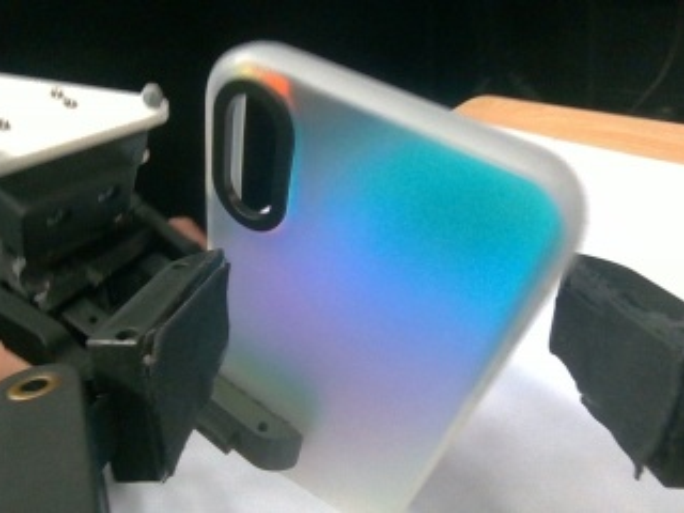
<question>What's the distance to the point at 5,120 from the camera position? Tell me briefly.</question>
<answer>5 in, roughly.</answer>
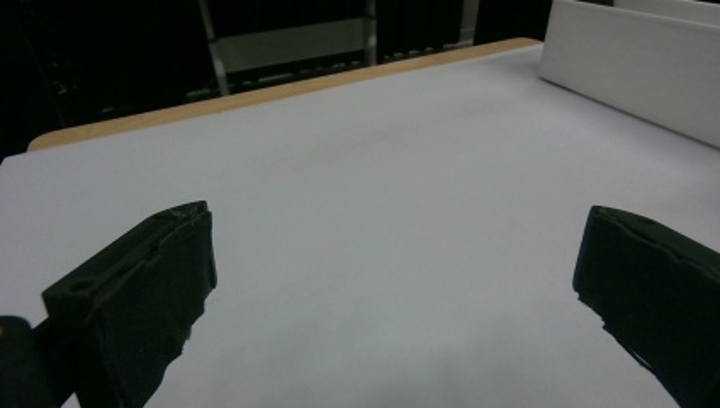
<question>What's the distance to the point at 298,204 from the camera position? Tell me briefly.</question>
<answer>11 in, roughly.</answer>
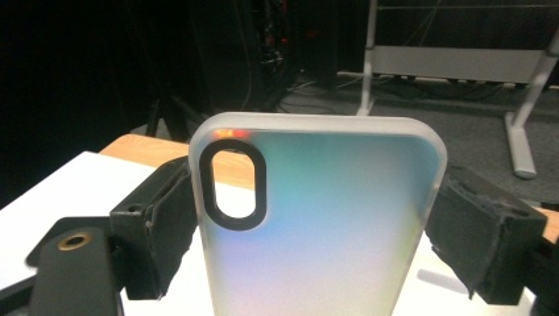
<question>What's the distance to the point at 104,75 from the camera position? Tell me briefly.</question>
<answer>50 in, roughly.</answer>
